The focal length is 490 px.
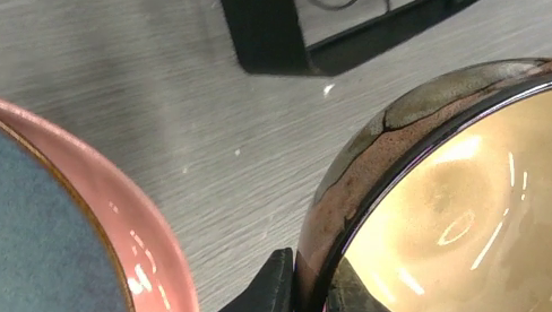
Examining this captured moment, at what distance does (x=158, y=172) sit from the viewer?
0.250 meters

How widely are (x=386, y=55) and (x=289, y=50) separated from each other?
0.546 ft

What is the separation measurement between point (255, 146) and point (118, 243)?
0.400ft

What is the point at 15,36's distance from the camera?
0.665 ft

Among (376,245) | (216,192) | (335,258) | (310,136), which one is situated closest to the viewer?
(335,258)

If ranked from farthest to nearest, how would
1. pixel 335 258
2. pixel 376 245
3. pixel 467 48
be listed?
pixel 467 48
pixel 376 245
pixel 335 258

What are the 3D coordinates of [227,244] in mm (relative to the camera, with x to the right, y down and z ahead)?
(-28, 52, 284)

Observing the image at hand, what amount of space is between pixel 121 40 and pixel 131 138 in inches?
1.76

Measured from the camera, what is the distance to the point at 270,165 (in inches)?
11.78

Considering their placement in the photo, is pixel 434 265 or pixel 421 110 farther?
pixel 434 265

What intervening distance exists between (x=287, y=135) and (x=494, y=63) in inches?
7.52

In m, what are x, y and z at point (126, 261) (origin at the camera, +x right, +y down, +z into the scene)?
(-0.056, 0.040, 0.184)

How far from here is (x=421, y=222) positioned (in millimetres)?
180

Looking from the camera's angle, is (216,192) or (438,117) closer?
(438,117)

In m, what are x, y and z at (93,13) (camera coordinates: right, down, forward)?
(-0.078, -0.061, 0.222)

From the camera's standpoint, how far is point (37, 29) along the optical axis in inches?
8.17

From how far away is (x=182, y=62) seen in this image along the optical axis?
252 mm

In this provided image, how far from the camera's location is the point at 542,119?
0.480ft

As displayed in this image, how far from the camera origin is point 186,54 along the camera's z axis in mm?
253

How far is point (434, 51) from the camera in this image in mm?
407

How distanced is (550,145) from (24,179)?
6.27 inches

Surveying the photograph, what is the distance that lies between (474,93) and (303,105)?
207mm
